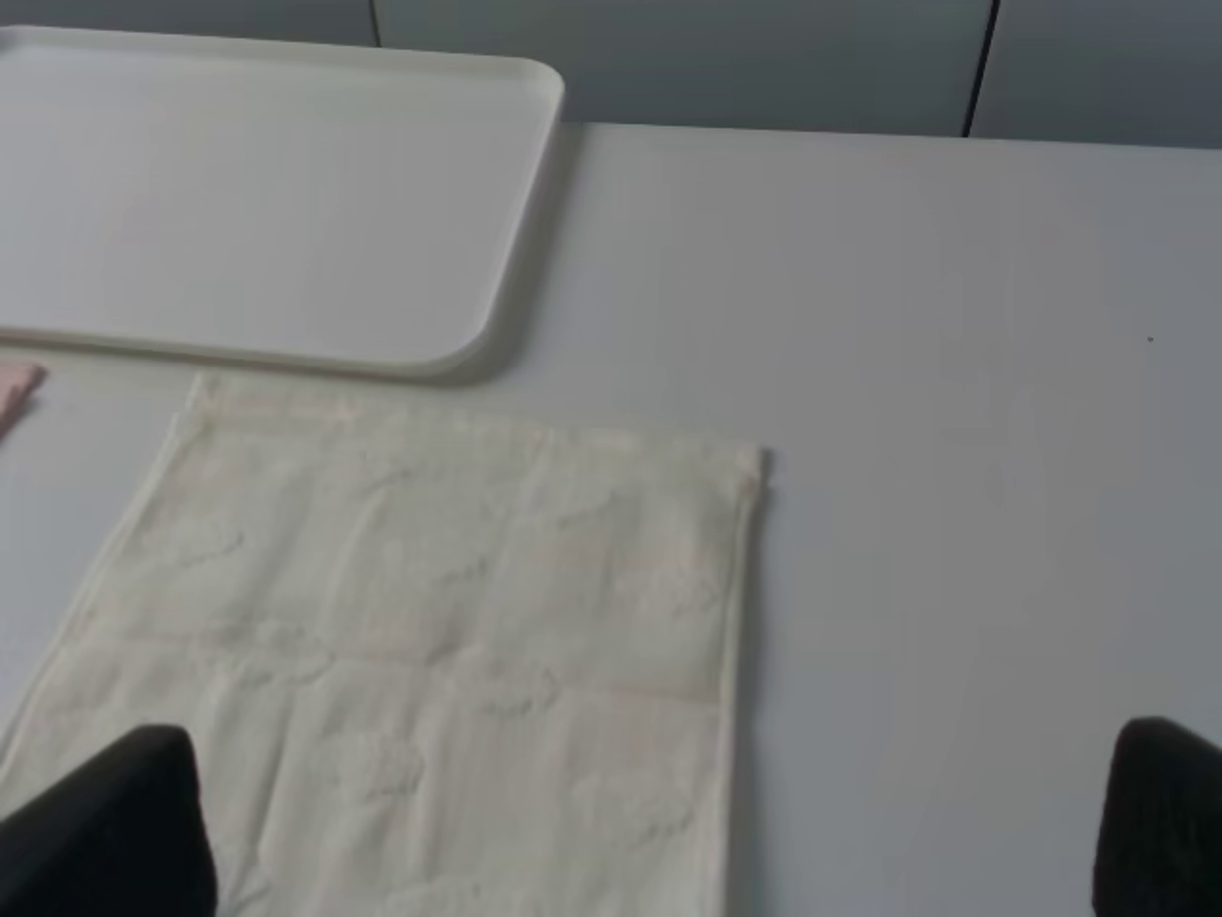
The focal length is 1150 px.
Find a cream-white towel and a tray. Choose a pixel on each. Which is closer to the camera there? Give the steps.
Cream-white towel: at (442, 652), depth ≈ 42.8 cm
Tray: at (289, 191), depth ≈ 62.1 cm
Depths: 42.8 < 62.1
Answer: cream-white towel
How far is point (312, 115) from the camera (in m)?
0.669
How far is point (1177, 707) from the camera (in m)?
0.411
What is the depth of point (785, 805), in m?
0.388
